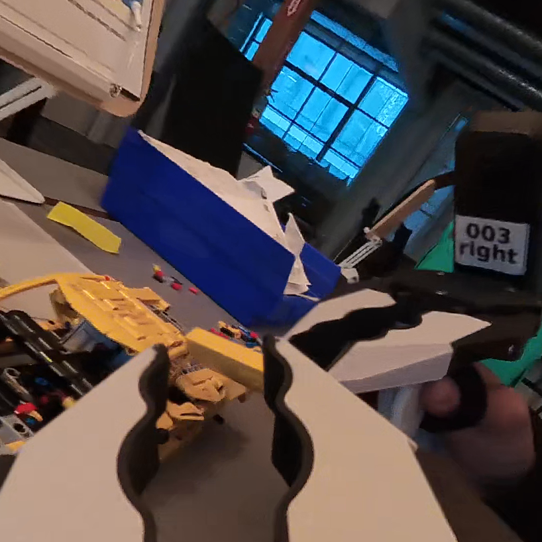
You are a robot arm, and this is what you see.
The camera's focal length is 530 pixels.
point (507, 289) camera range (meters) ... 0.30
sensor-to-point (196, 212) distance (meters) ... 0.66
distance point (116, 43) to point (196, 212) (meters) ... 0.18
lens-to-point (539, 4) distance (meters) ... 5.45
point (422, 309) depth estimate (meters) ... 0.29
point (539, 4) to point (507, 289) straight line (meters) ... 5.95
